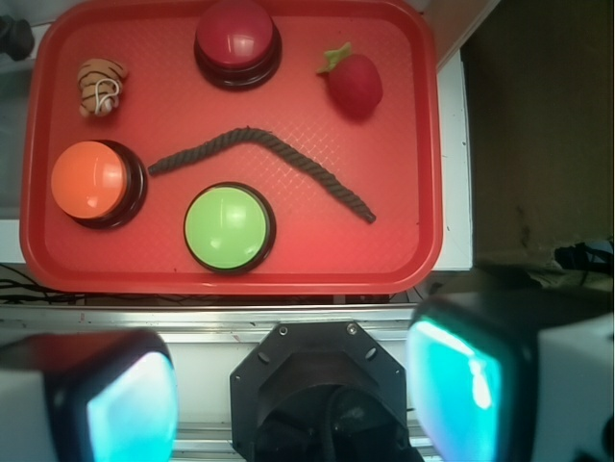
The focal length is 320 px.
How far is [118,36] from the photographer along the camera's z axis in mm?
321

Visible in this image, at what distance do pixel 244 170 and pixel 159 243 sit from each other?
0.110 meters

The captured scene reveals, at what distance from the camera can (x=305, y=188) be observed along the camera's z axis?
0.312 meters

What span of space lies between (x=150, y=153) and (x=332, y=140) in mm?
182

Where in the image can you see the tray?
(423, 192)

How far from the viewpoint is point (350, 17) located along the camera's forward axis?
324 mm

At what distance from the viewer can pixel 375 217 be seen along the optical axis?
31.0 cm

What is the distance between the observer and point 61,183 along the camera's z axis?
0.278 meters

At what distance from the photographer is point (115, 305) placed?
311mm

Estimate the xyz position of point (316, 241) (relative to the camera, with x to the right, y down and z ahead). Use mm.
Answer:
(24, 5, 309)

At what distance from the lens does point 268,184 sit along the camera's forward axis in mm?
312

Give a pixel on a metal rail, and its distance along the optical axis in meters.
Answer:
[212,322], 0.307 meters

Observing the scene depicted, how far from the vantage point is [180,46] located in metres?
0.321

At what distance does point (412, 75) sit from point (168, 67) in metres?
0.255

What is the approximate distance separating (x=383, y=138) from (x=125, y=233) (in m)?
0.275

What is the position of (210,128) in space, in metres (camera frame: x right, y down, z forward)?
(-0.081, -0.107, 0.315)
